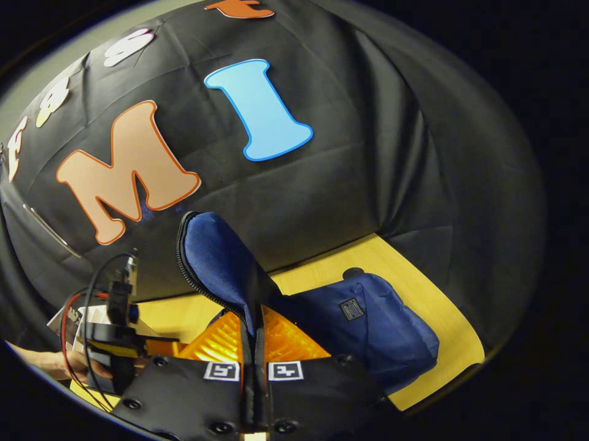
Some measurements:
* **camera depth of the spot at pixel (246,345):** 8 cm
* **camera depth of the spot at pixel (341,128):** 40 cm
* **camera depth of the spot at pixel (237,100):** 33 cm
* **camera depth of the spot at pixel (116,188):** 32 cm
* **camera depth of the spot at pixel (235,203):** 43 cm
* **camera depth of the spot at pixel (175,119):** 31 cm
* **the spot at pixel (100,223) depth:** 34 cm
* **dist the spot at pixel (116,188) to the spot at pixel (341,128):** 56 cm
